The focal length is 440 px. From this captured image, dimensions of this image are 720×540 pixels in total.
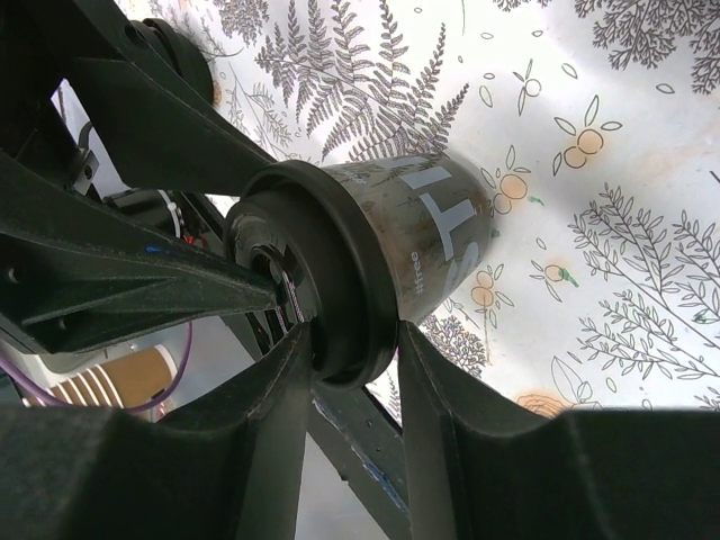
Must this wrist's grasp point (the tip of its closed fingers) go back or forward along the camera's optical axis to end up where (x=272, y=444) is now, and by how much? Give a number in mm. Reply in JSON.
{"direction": "back", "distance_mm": 84}

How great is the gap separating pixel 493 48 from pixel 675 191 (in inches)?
3.54

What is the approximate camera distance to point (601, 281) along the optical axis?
18.6 centimetres

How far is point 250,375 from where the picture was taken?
0.315 ft

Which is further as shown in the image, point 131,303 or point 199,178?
point 199,178

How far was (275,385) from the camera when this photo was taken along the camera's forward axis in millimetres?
91

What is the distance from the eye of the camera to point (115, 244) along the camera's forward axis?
12.5 cm

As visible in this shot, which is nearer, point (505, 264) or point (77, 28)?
point (77, 28)

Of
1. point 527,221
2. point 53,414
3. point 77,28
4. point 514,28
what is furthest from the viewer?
point 527,221

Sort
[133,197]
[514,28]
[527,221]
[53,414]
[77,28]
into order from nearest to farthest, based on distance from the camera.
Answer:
[53,414]
[77,28]
[514,28]
[527,221]
[133,197]

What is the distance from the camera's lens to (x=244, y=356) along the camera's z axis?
1.574 ft

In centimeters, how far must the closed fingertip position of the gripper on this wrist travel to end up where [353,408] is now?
23.5

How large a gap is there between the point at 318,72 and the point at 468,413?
0.232 meters

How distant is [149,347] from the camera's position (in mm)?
746

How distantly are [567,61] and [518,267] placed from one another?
0.090m

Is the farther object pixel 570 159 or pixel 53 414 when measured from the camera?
pixel 570 159

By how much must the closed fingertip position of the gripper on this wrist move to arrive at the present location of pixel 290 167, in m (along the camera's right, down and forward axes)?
(-0.022, -0.056, 0.000)

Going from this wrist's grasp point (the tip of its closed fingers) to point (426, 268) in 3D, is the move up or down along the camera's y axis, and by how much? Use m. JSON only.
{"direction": "up", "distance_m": 0.022}

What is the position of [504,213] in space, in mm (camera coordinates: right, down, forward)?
(67, -29, 206)

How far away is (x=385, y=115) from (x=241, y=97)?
134 millimetres

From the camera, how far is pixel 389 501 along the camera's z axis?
0.376 m

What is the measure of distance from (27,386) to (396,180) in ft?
1.218

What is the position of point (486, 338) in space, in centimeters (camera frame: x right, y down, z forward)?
(6.8, 3.4, 24.0)

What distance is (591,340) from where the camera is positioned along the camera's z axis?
0.199m

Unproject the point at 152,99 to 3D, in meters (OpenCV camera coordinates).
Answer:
(-0.076, -0.064, 0.160)

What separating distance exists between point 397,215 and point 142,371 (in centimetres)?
62.6

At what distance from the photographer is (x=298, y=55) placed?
0.260 metres
